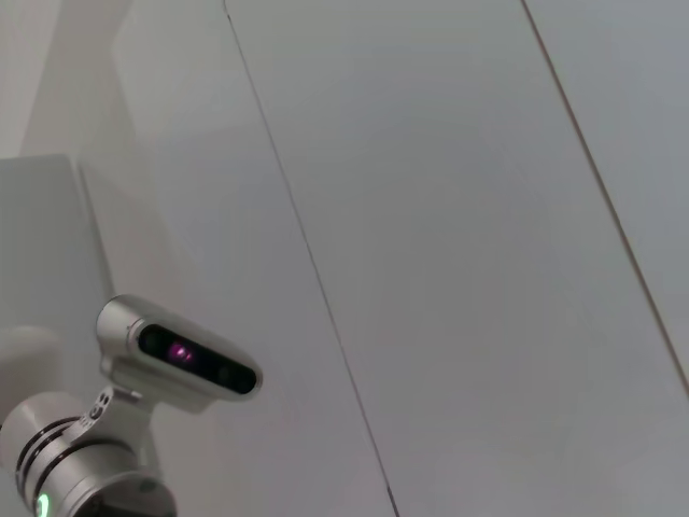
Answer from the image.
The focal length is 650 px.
Say which is nearer to the lens: the spot at (287, 309) or the spot at (383, 103).
The spot at (383, 103)
Say which is nearer to the lens: the spot at (490, 373) or the spot at (155, 156).
The spot at (490, 373)
Say which is nearer to the lens: the spot at (475, 302) or the spot at (196, 187).
The spot at (475, 302)
Give me the depth of the spot at (409, 49).
59.9 centimetres
Report the point-to-point distance between the spot at (196, 187) and the spot at (383, 103).
44.0 centimetres
The spot at (409, 49) and the spot at (155, 156): distance?
61.6 centimetres
